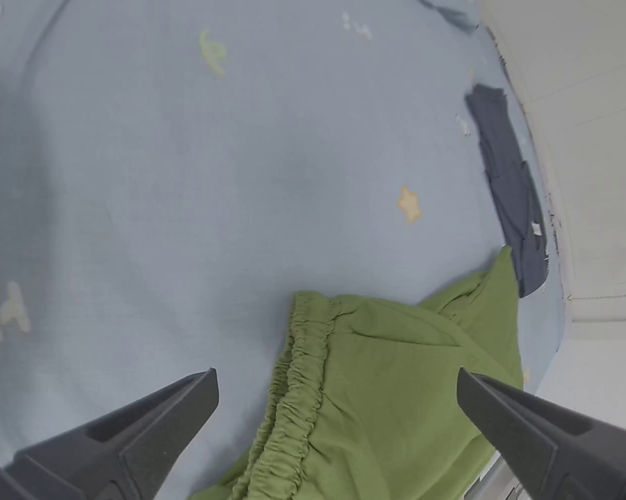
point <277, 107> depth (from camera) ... 19 centimeters
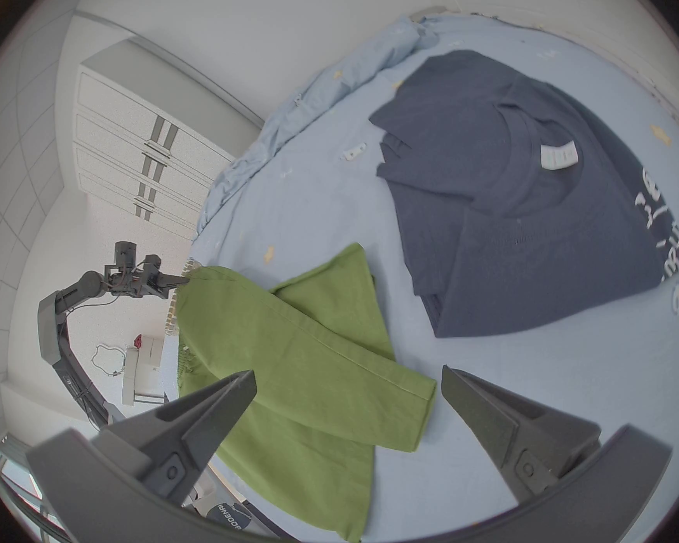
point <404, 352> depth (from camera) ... 15 centimeters
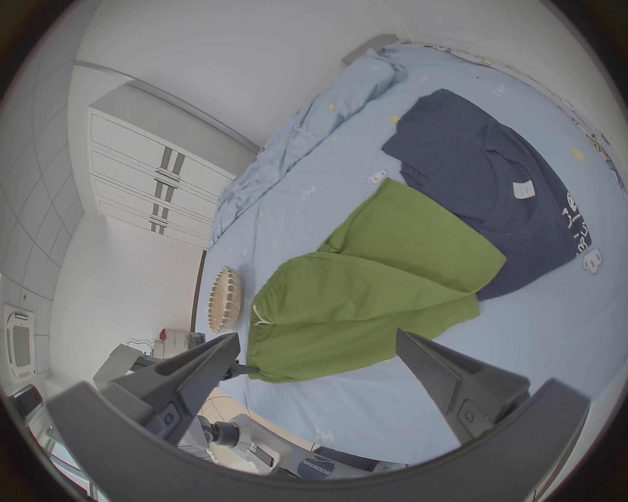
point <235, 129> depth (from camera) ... 135 centimeters
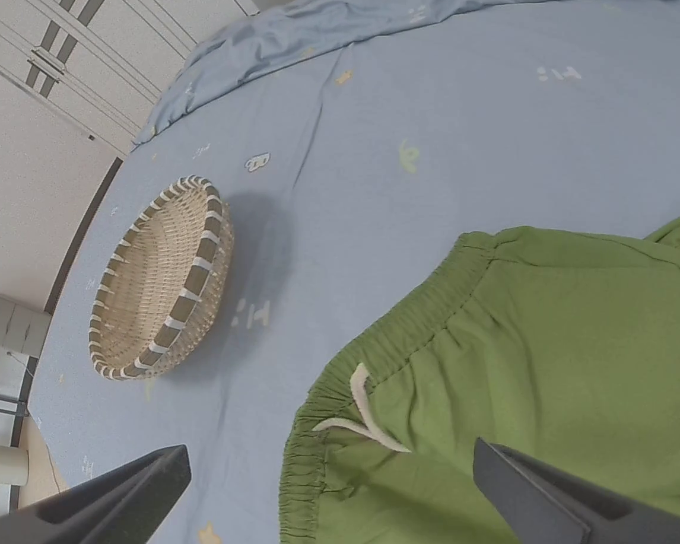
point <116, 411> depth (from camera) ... 36 centimeters
